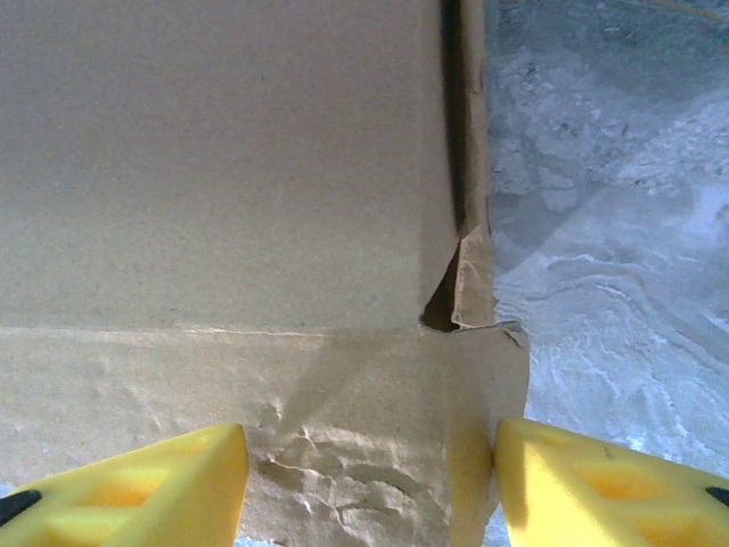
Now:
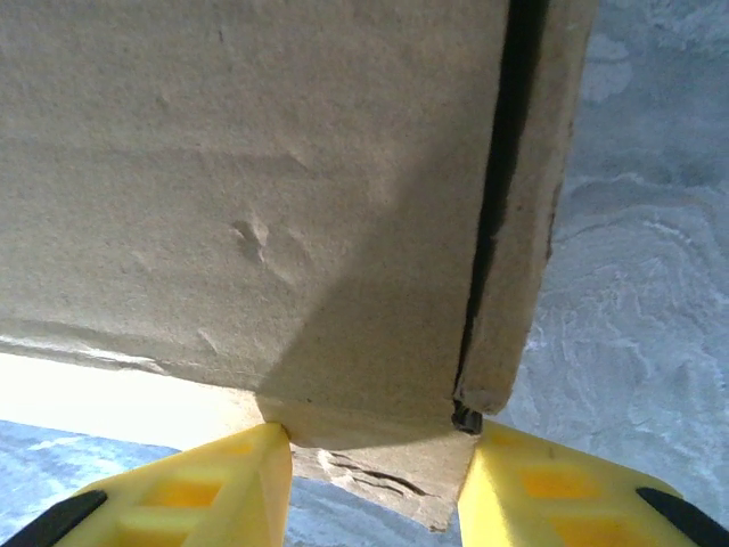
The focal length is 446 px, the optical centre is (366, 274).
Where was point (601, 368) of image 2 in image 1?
[582, 390]
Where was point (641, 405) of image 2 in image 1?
[615, 420]
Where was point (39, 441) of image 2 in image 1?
hidden
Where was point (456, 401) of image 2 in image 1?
moved
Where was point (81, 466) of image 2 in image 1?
hidden
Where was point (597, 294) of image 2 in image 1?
[573, 335]
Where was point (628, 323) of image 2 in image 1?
[596, 356]
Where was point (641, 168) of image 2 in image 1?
[591, 251]
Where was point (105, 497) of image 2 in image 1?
on the gripper
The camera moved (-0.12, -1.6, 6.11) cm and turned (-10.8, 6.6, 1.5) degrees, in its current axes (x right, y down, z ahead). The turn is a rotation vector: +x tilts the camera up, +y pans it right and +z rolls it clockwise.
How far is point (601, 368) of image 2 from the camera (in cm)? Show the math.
In image 1: (582, 390)
Lens distortion: small
Without the rotation = (582, 390) rotated by (10.8, -6.6, -1.5) degrees = (518, 296)
Shift in x = 518 - 601 = -83 px
Pixels from centre = 518 - 366 = 152 px
Depth = (focal length * move right - pixels from centre * move ahead) / shift = (446 * (-0.12) - 152 * 6.11) / (-83) = (-53.52 - 928.72) / (-83) = -982.24 / (-83) = 11.8 cm
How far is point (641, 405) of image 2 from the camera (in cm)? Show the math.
In image 1: (615, 420)
Lens distortion: small
Without the rotation = (615, 420) rotated by (10.8, -6.6, -1.5) degrees = (546, 321)
Shift in x = 546 - 641 = -95 px
Pixels from centre = 546 - 366 = 180 px
Depth = (focal length * move right - pixels from centre * move ahead) / shift = (446 * (-0.12) - 180 * 6.11) / (-95) = (-53.52 - 1099.8) / (-95) = -1153.32 / (-95) = 12.1 cm
